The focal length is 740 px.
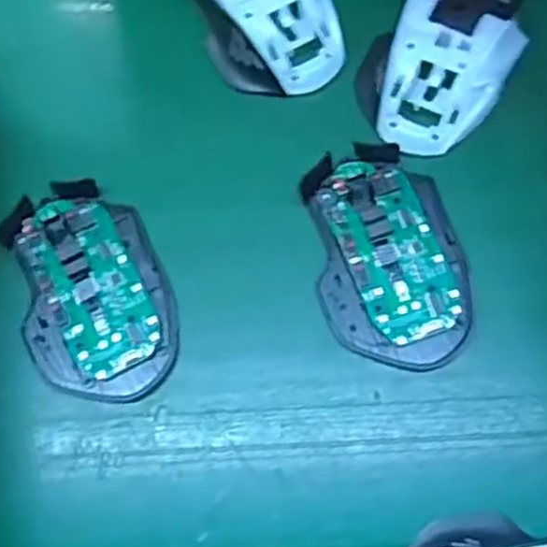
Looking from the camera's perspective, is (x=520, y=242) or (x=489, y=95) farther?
(x=520, y=242)

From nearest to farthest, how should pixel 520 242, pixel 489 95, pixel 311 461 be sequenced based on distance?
pixel 311 461 → pixel 489 95 → pixel 520 242

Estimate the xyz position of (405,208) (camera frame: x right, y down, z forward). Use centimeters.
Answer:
(6.8, -3.4, 38.1)

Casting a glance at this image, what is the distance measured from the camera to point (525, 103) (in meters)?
0.434

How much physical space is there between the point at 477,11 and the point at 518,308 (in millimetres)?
179

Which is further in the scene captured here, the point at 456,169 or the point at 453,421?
the point at 456,169

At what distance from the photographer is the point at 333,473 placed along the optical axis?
35.0cm

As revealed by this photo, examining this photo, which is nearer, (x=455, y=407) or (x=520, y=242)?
(x=455, y=407)

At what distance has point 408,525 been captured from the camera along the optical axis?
34.7 centimetres

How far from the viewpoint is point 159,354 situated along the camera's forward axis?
1.201 feet

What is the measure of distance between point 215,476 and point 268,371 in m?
0.055

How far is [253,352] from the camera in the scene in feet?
1.206

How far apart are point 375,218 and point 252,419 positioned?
0.118 m

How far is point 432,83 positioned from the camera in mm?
386

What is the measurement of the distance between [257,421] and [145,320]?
0.244ft

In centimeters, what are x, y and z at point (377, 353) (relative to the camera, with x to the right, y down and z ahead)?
(5.1, 3.9, 36.3)

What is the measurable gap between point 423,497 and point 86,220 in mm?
216

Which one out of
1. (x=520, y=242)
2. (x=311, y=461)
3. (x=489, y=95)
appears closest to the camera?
(x=311, y=461)

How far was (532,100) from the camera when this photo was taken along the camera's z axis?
43.1 centimetres

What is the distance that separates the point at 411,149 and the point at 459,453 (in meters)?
0.157

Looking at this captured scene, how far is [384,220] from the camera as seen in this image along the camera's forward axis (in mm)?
378

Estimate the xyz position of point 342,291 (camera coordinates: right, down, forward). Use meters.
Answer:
(0.035, 0.009, 0.374)

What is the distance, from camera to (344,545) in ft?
1.137
